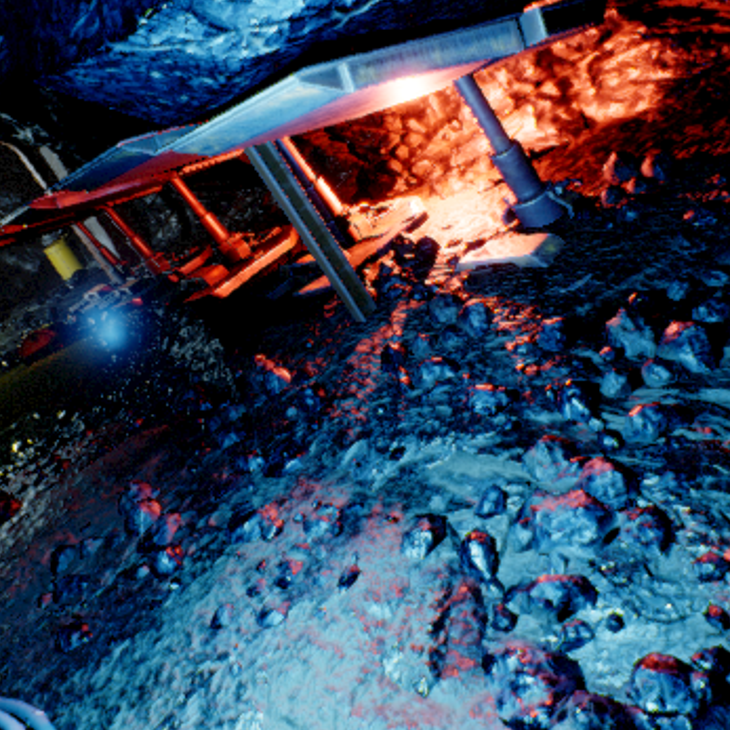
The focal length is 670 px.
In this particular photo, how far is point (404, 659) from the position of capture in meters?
2.97

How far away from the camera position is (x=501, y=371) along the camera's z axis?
4.28 meters

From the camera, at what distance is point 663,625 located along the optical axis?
8.68ft

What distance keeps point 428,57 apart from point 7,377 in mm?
11435

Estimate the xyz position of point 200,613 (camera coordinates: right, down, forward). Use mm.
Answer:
(-869, 1260, 3718)

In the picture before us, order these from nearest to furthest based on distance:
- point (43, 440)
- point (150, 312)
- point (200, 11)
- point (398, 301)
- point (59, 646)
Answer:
point (200, 11)
point (59, 646)
point (398, 301)
point (43, 440)
point (150, 312)

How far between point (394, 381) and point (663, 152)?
9.16ft

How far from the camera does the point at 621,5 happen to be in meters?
6.09

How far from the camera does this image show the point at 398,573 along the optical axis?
3385 mm

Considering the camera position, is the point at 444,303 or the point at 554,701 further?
the point at 444,303

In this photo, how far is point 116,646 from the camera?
3.79 m

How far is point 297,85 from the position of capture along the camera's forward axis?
124 inches

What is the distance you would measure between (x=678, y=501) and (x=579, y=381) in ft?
2.98

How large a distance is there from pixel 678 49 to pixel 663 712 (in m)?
5.89

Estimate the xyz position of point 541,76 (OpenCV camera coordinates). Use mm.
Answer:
(1942, -3189, 7130)

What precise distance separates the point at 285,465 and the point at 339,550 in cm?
100

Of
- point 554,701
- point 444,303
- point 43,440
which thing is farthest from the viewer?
point 43,440

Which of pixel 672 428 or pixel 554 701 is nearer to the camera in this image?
pixel 554 701

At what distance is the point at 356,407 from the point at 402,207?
3801mm

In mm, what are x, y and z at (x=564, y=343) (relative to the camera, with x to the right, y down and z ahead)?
(1186, -157, 4147)

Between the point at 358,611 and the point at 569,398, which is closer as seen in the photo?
the point at 358,611

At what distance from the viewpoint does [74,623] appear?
4.10 metres

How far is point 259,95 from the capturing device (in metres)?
3.24
